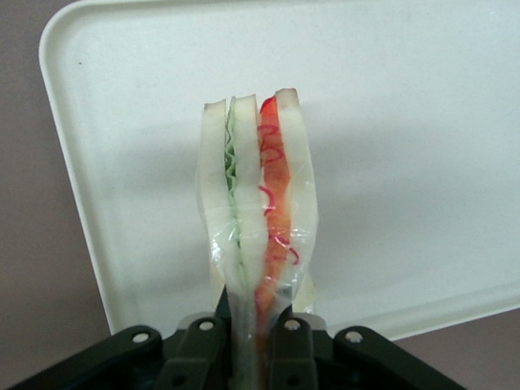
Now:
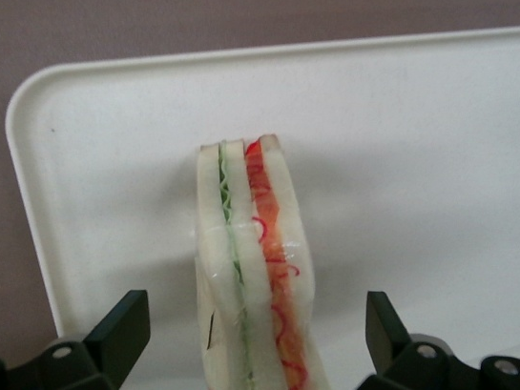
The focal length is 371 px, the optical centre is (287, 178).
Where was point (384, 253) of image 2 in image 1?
[384, 189]
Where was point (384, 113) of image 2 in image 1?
[387, 55]
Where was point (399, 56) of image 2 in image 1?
out of view
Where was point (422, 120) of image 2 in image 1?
[423, 63]
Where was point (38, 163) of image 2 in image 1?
[68, 93]
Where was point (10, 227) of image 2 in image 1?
[43, 152]
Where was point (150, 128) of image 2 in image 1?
[168, 63]
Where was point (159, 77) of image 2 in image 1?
[176, 15]
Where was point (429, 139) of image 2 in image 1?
[430, 82]
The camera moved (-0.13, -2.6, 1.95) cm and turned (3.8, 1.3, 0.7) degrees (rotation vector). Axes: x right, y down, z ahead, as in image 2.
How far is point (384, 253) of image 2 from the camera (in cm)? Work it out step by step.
In image 1: (384, 189)
Lens distortion: small
With the camera's turn undone = (384, 189) rotated by (-3.8, -1.3, -0.7) degrees = (376, 212)
Shift in y = 212 - 253 = -41 px
Pixels from centre = 212 - 178 = 34 px
Depth = (focal length · move down - pixels from centre · move ahead) / shift = (371 · (-2.6) - 34 · 1.95) / (-41) = (-964.6 - 66.3) / (-41) = -1030.9 / (-41) = 25.1 cm
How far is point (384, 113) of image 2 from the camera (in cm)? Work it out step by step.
In image 1: (387, 55)
Lens distortion: small
With the camera's turn undone = (387, 55) rotated by (-3.8, -1.3, -0.7) degrees = (375, 81)
Shift in y = 81 - 113 = -32 px
Pixels from centre = 81 - 178 = -97 px
Depth = (focal length · move down - pixels from centre · move ahead) / shift = (371 · (-2.6) - (-97) · 1.95) / (-32) = (-964.6 - (-189.15)) / (-32) = -775.45 / (-32) = 24.2 cm
